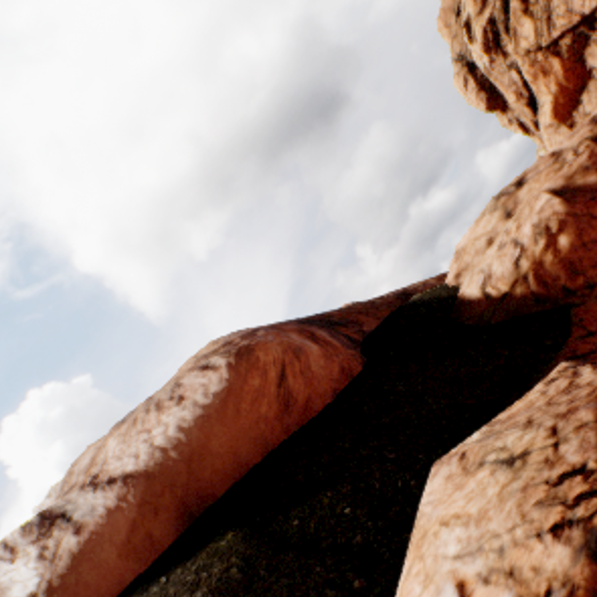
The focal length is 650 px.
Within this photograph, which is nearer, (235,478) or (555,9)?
(235,478)

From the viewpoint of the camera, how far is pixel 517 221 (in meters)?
7.64

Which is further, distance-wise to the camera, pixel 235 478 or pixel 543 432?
pixel 235 478

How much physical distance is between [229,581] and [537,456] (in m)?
2.68

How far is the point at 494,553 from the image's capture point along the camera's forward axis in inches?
117

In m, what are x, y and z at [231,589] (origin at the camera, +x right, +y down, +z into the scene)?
(-0.51, 2.23, 4.71)

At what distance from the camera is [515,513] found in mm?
3060

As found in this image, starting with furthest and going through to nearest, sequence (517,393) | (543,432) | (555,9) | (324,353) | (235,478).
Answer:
(555,9), (324,353), (235,478), (517,393), (543,432)

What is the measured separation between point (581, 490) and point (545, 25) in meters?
39.8

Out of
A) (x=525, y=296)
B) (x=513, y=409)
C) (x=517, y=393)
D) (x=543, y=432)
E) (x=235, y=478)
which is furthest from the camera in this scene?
(x=525, y=296)

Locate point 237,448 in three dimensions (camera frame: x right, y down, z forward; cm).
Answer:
(-59, 153, 645)

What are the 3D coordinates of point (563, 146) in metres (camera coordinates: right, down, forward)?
(3.50, -1.93, 8.59)

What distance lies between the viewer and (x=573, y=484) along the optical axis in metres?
2.89

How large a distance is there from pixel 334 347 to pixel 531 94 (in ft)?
124

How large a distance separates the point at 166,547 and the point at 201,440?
110 cm

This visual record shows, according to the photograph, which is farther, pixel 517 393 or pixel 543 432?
pixel 517 393

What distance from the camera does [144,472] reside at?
21.2ft

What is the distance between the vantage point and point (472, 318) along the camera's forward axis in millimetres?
7203

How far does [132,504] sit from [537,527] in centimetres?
443

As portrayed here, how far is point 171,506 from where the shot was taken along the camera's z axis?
239 inches

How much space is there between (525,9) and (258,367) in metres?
37.7

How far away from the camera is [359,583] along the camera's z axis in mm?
4245

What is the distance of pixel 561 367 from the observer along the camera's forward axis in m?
5.07
